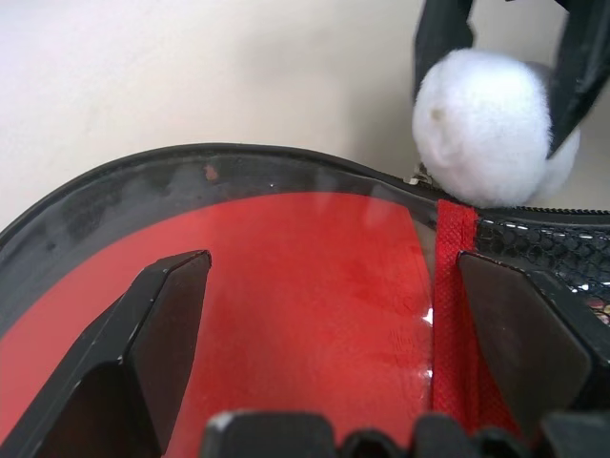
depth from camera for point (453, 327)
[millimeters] Roughly 100 mm
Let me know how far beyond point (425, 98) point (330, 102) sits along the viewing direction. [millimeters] Roughly 77 mm
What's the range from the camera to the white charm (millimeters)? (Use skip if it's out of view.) Roughly 100 mm
